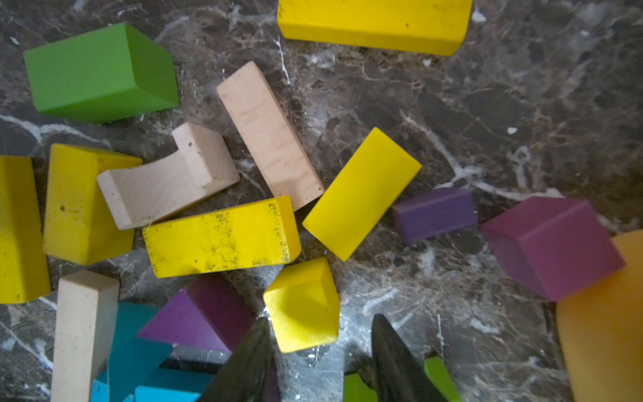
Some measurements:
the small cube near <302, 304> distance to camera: 0.11 meters
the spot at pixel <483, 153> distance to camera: 0.12 meters
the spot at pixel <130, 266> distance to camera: 0.15 meters
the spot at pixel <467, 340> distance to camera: 0.13 meters
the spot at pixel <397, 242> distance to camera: 0.13 meters
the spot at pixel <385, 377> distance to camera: 0.08 meters
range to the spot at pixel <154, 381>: 0.14 meters
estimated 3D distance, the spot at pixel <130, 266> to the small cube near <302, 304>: 0.13 meters
